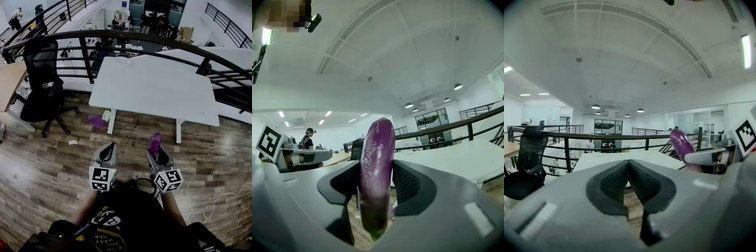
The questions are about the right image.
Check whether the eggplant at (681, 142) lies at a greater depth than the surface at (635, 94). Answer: no
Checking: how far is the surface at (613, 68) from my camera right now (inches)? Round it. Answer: 108 inches
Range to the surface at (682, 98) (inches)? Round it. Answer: 150 inches
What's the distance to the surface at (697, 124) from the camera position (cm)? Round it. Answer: 444 centimetres
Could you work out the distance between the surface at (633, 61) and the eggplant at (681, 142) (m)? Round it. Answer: 3.37 metres
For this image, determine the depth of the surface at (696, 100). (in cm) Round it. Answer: 323 centimetres
